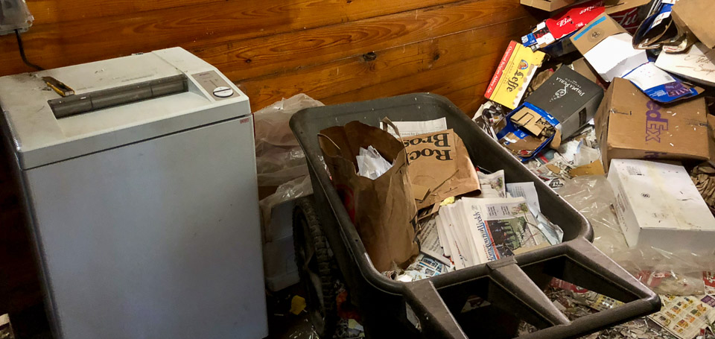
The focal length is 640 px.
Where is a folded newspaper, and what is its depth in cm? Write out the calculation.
Pixel: (488, 229)
Edges: (437, 231), (538, 228)
Size in pixels = √((538 − 437)² + (231 − 228)²) = 101 px
Actual size ≈ 28.2 cm
Depth = focal length × actual size / size in pixels = 640 × 28.2 / 101 = 178.7 cm
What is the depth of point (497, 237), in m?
1.78
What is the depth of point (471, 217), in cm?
181.9
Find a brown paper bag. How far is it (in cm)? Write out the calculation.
Pixel: (375, 196)
Edges: (346, 124), (403, 267)
Size in pixels = √((403 − 346)² + (267 − 124)²) = 154 px
Actual size ≈ 39.7 cm
Depth = focal length × actual size / size in pixels = 640 × 39.7 / 154 = 165.0 cm
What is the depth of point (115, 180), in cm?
152.2
